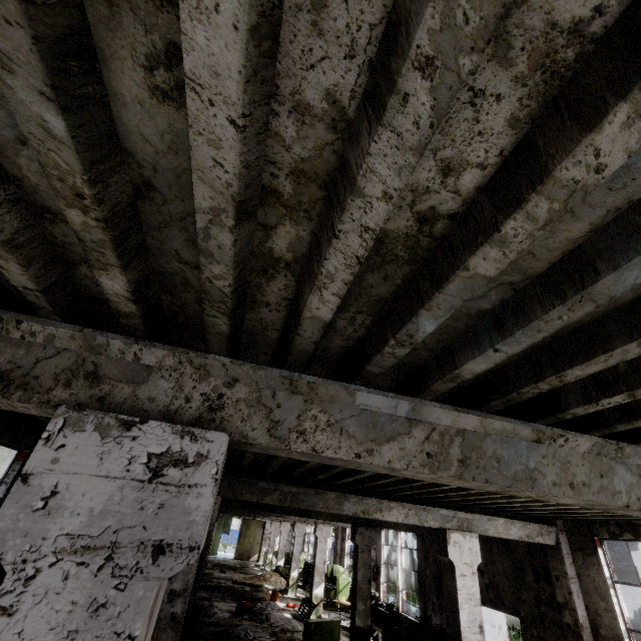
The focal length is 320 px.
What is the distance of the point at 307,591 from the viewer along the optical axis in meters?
22.4

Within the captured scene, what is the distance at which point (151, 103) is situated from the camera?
1.05 m

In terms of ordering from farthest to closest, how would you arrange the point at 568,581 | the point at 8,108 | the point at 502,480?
the point at 568,581 → the point at 502,480 → the point at 8,108

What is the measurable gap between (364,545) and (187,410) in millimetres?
13266

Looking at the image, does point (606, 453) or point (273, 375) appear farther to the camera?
point (606, 453)

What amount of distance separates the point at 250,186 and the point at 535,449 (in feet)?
7.94

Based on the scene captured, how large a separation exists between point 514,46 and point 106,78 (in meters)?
1.19

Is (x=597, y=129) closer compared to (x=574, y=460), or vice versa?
(x=597, y=129)

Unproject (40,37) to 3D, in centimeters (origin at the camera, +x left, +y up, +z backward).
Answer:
(71, 72, -81)

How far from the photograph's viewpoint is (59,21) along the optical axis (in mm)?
832

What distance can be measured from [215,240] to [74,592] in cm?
150

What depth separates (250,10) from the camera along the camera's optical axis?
0.72 metres

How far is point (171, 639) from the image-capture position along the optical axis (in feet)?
17.8

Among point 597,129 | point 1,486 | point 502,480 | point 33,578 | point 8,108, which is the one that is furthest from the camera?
point 1,486

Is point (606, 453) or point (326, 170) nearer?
point (326, 170)

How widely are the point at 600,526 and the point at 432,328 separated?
9554mm

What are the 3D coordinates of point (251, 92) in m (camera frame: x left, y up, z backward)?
(0.19, 0.63, -0.88)

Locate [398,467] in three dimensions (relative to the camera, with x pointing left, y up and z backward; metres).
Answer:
(-0.48, -0.91, -1.98)

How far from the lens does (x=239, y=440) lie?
1823mm

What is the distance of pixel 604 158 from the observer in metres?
0.88

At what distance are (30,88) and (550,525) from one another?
1171cm

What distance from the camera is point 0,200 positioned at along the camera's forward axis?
1.38m

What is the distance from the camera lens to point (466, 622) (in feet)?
21.7
